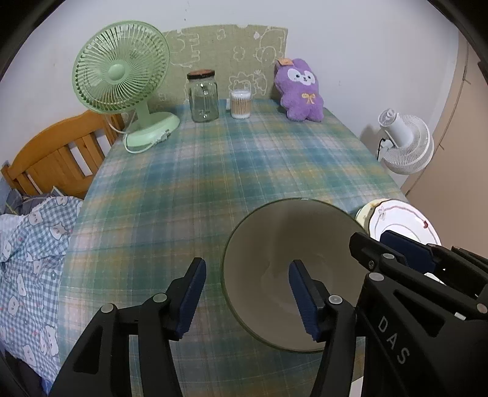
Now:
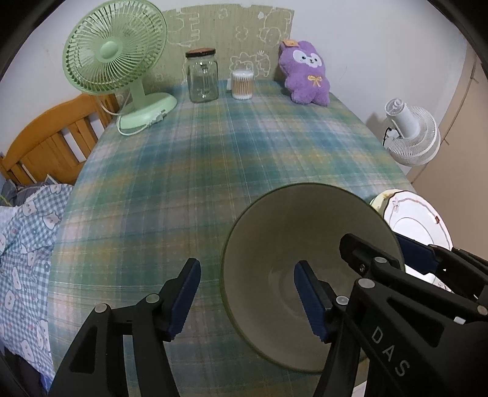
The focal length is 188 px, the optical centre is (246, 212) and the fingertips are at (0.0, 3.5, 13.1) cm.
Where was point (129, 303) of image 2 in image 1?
[137, 304]
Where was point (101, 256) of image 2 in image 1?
[113, 264]
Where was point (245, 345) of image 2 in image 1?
[245, 341]
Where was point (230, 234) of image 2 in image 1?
[229, 241]
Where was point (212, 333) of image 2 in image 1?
[215, 332]
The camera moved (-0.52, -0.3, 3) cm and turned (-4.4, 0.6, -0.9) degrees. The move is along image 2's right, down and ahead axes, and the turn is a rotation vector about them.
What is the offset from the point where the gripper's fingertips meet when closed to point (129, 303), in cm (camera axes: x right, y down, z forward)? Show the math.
Match in image 1: (137, 304)
Lens distortion: large, but it has little effect on this depth
Corrected for the turn = (137, 304) rotated by (4.4, -0.6, 0.9) degrees = (137, 286)
Shift in y = 286 - 303 = -17 px
Pixels from centre = 286 - 212 = 74 px
Depth = (focal length * move down - pixels from centre * move ahead) / shift = (188 * (-0.3) - 74 * 3) / (-17) = (-56.4 - 222) / (-17) = -278.4 / (-17) = 16.4 cm
Right of the camera: about -13.2 cm
Down from the camera: about 10.3 cm
From the fingertips = (right, down, depth) - fingertips = (-13.2, 10.3, 16.4) - (0.0, 3.5, 13.1) = (-13.2, 6.8, 3.3) cm
Is that point where the fingertips would close? no
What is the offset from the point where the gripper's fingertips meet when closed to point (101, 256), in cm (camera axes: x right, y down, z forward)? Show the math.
Match in image 1: (113, 264)
Lens distortion: too large to triangulate
Depth by eye: about 19.2 cm
Right of the camera: about -19.6 cm
Down from the camera: about 5.9 cm
From the fingertips = (right, down, depth) - fingertips = (-19.6, 5.9, 19.2) - (0.0, 3.5, 13.1) = (-19.6, 2.4, 6.1) cm
Is that point where the fingertips would close? no
